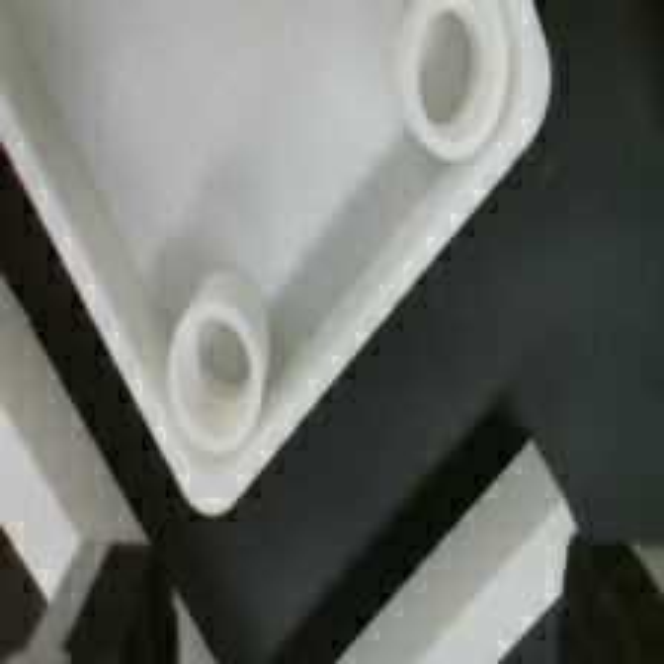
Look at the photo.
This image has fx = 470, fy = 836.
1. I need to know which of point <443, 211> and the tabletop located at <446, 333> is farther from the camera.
tabletop located at <446, 333>
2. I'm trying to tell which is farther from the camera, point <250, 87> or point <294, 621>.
point <294, 621>
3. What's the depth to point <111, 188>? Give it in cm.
18.1
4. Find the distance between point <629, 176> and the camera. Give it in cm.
19.1
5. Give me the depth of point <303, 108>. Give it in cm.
17.9
